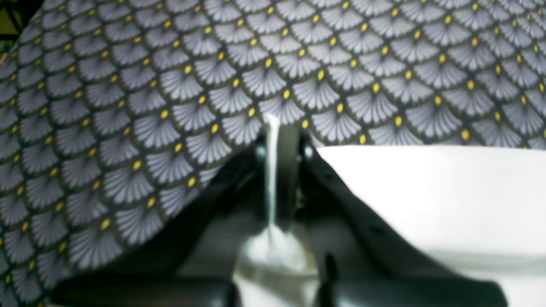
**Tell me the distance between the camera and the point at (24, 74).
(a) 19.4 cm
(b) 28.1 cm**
a

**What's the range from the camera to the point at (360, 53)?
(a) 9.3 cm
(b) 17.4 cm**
b

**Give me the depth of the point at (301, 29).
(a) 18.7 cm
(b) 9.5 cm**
a

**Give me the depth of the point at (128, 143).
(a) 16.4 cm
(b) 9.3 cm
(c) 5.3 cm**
a

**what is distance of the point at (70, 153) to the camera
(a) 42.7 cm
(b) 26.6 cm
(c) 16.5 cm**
c

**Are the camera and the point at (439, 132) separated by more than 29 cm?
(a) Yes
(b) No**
b

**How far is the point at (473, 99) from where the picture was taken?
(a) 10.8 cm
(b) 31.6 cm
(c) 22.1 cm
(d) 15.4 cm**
d

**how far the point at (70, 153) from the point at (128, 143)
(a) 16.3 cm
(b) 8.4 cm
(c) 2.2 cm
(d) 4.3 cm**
d

